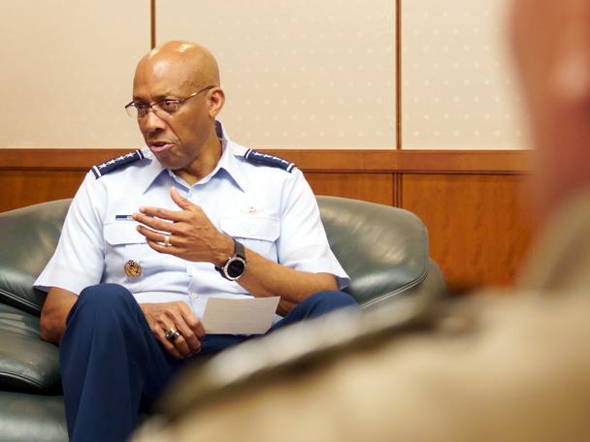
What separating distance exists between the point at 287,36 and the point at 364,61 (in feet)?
1.21

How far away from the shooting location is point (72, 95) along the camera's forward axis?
4.58 meters

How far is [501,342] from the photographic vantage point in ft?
0.81

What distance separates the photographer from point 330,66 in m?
4.28

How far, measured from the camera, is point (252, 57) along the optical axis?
438 cm

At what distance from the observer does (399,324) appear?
282mm

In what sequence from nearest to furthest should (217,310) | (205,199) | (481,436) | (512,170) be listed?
(481,436), (217,310), (205,199), (512,170)

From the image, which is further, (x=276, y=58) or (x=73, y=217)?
(x=276, y=58)

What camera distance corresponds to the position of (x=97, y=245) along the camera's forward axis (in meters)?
2.74

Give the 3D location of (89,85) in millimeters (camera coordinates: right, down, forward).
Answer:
(-957, -631, 4550)

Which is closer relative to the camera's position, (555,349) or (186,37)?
(555,349)

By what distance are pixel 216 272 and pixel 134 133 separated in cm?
194

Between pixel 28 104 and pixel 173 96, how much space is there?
2.00 m

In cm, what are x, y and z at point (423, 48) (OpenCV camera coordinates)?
(55, -74, 416)

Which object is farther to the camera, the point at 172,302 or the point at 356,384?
the point at 172,302

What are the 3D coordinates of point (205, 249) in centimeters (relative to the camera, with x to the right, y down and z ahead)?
(-23, 7, 256)

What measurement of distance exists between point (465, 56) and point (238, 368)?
3978 mm

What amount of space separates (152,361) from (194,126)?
0.78 m

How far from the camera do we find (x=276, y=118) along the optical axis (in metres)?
4.35

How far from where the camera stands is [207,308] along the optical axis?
94.5 inches

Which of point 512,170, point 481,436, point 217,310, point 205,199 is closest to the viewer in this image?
point 481,436

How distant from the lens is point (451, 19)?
4121 mm

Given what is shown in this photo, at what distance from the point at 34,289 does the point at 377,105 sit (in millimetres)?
1984
